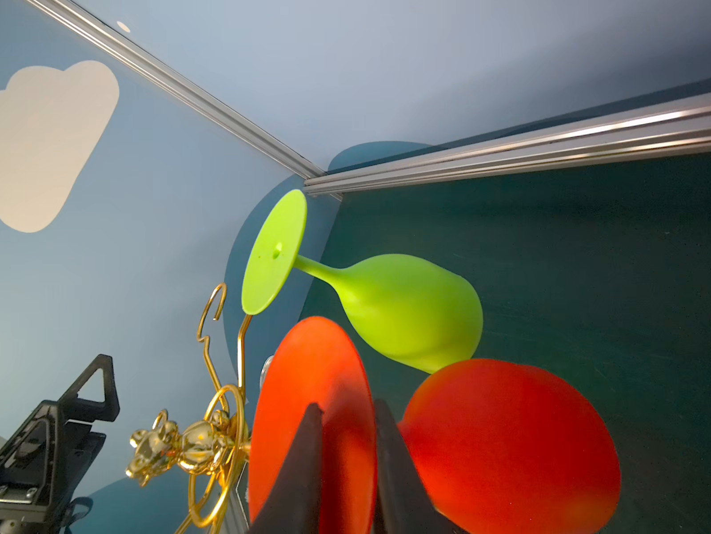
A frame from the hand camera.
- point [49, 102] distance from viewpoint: 48cm.
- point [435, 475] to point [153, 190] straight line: 68cm.
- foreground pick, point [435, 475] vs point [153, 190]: Point [435, 475].
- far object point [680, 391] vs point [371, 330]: Point [680, 391].
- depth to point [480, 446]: 14cm.
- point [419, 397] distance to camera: 17cm.
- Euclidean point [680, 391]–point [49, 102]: 90cm.
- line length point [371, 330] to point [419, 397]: 6cm.
